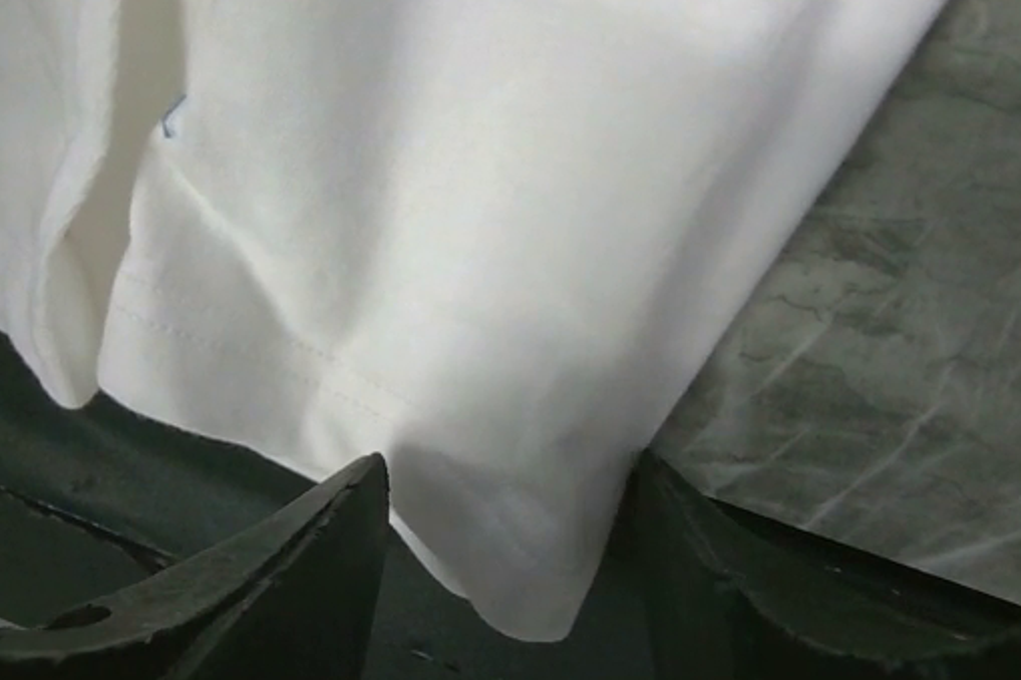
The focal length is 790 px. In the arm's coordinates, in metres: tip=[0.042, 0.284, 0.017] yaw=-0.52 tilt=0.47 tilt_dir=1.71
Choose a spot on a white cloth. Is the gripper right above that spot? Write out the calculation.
White cloth: at (488, 157)
Where the gripper would land: (509, 480)
Error right in the picture ≈ -0.004 m
Error up in the picture ≈ 0.059 m
Picture right, in the arm's axes = (cos(yaw), sin(yaw)) = (cos(-0.52), sin(-0.52)) = (0.868, -0.497)
Picture up, in the arm's axes = (-sin(yaw), cos(yaw)) = (0.497, 0.868)
Move = error right × picture right + error up × picture up = -0.004 × (0.868, -0.497) + 0.059 × (0.497, 0.868) = (0.026, 0.053) m
New position = tip + move = (0.042, 0.284) + (0.026, 0.053) = (0.068, 0.337) m
Length of the move = √(0.026² + 0.053²) = 0.059 m
Lined up (within 0.02 m)? 0.059 ≥ 0.02, so no
